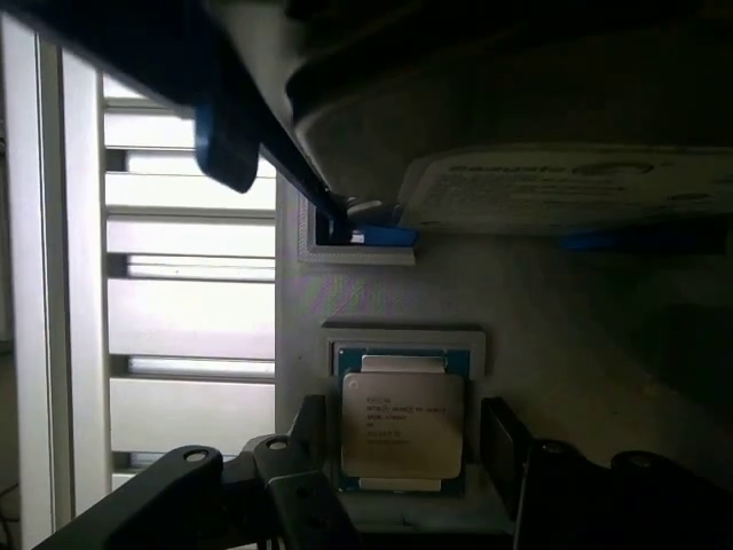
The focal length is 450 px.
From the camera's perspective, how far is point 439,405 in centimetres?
15.4

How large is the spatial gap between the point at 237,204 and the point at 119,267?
0.05 metres

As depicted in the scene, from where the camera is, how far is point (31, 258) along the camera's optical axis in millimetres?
172

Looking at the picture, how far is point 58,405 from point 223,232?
0.10m

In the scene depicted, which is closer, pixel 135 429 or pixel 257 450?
pixel 257 450

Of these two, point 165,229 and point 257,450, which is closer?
point 257,450

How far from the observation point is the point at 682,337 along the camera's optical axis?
0.16 m

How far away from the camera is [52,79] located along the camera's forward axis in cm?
17.0

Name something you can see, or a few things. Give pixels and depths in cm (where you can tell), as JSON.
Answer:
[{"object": "blue bracket", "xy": [385, 237], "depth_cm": 15.6}, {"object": "cpu", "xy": [401, 422], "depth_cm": 15.5}, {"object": "fixture", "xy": [475, 340], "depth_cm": 15.6}, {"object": "hard drive", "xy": [573, 189]}]

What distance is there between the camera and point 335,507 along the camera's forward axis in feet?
0.25

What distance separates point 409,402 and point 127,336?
0.11m

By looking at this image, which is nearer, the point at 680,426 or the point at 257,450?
the point at 257,450

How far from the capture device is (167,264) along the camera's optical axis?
0.17 metres

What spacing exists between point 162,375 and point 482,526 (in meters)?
0.14

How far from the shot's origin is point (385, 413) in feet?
0.51

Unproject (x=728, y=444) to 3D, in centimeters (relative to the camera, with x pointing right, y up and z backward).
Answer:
(13.4, -6.0, -16.5)

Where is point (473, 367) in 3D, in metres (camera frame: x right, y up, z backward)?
(0.037, -0.030, -0.156)

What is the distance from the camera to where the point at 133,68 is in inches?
1.34
